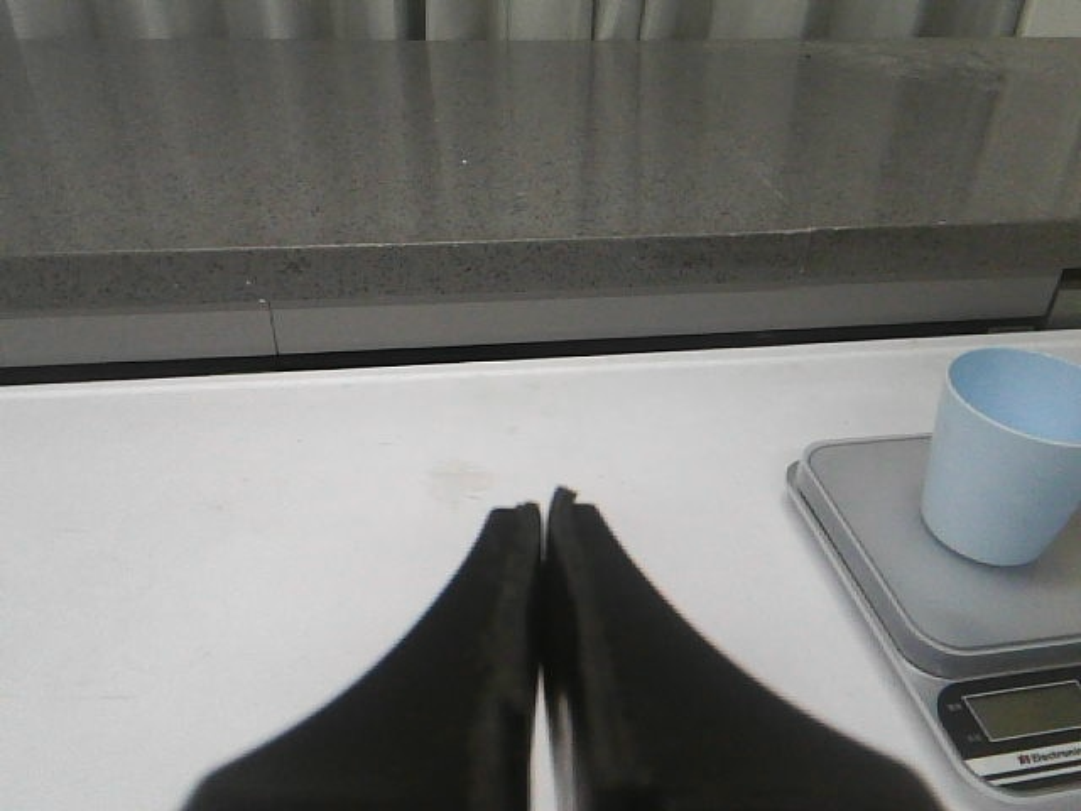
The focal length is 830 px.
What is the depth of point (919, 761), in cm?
34.8
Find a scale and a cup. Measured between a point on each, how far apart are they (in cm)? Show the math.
Scale: at (982, 641), depth ≈ 35.6 cm
Cup: at (1004, 465), depth ≈ 35.2 cm
Difference in the image plane ≈ 7.6 cm
Depth difference = 35.6 - 35.2 = 0.4 cm
Total distance = √(difference in the image plane² + depth difference²) = √(7.6² + 0.4²) = 7.6 cm
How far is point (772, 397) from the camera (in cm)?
57.1
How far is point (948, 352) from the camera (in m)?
0.627
